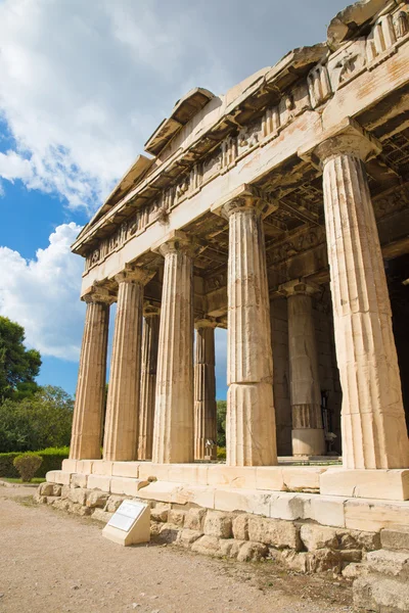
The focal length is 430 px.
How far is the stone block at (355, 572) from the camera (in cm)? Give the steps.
Edges: (341, 571), (364, 571)
Physical size ~ 29.0 cm
Size in pixels = 364 - 341 = 23 px
Distance = focal length * physical size / size in pixels = 430 * 29.0 / 23 = 542.2 cm
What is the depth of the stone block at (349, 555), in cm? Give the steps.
Edges: (340, 555), (362, 555)
Physical size ~ 29.5 cm
Size in pixels = 362 - 340 = 22 px
Distance = focal length * physical size / size in pixels = 430 * 29.5 / 22 = 576.6 cm
